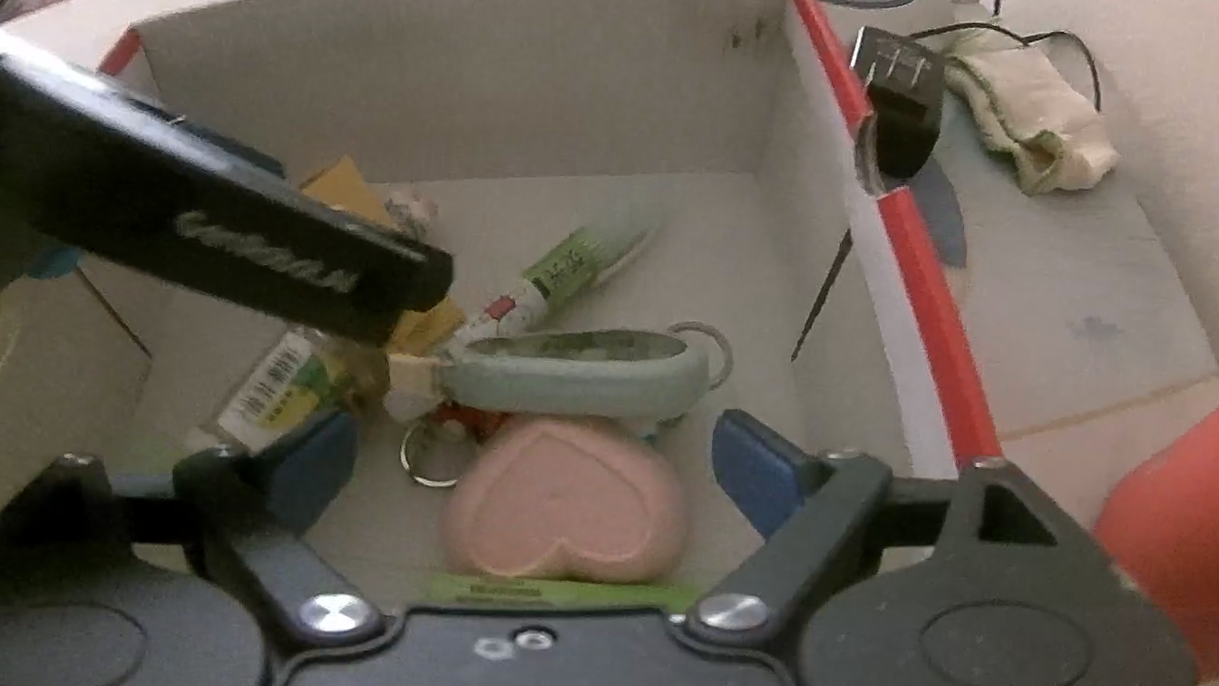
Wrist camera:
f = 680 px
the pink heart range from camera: 17.9 cm
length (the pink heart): 6.7 cm
